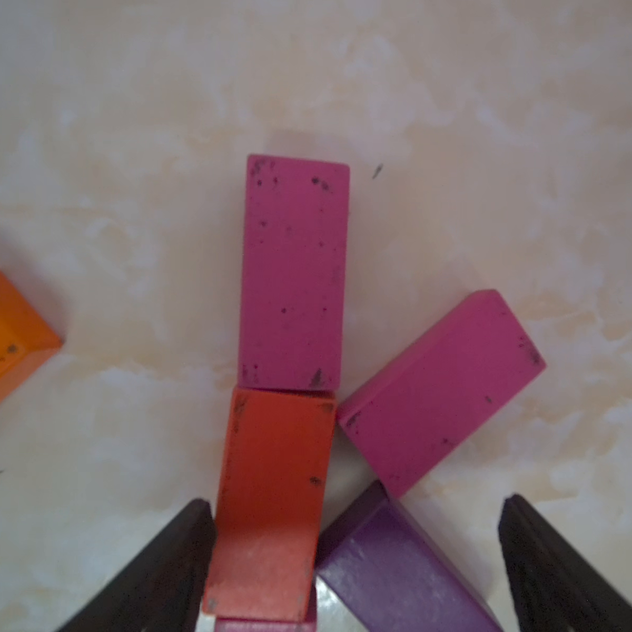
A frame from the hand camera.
Distance of the red block at (271,492) from the lens? Use centimetres. Roughly is fine.
=> 10 cm
Distance of the purple block at (397,574) from the lens? Use centimetres. Roughly is fine.
=> 11 cm
Distance of the magenta block at (294,273) from the lens? Use centimetres. Roughly is fine.
=> 10 cm
